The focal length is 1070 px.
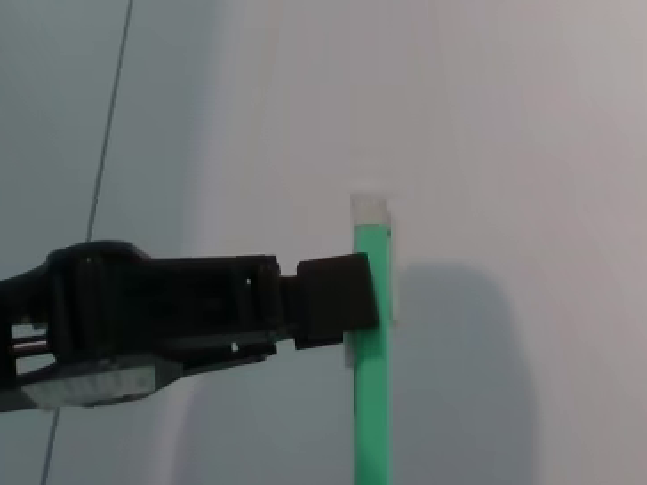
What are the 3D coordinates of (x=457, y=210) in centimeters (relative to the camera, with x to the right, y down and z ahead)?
(7.4, -1.8, 59.8)

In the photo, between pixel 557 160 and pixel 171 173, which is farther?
pixel 171 173

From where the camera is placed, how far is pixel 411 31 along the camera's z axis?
2.114 ft

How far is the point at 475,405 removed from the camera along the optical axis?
1.835 ft

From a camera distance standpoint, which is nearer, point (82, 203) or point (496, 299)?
point (496, 299)

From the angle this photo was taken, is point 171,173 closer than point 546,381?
No

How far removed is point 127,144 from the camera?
2.276ft

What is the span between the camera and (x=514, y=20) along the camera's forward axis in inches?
24.46

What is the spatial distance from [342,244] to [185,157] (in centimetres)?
12.8

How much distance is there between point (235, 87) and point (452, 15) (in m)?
0.14

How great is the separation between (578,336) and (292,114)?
22.1 centimetres

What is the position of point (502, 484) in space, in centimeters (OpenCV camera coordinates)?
(9.0, 12.2, 54.0)

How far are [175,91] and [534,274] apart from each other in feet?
0.88

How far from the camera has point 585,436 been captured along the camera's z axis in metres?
0.53

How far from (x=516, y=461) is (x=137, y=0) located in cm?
39.7

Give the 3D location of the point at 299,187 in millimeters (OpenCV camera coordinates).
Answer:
(-14, -33, 638)

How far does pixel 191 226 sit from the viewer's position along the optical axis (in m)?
0.66

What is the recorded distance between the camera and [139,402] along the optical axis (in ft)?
2.13

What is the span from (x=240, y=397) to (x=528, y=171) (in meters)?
0.21

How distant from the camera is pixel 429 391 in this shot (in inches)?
22.53

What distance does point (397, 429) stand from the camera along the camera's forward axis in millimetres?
570
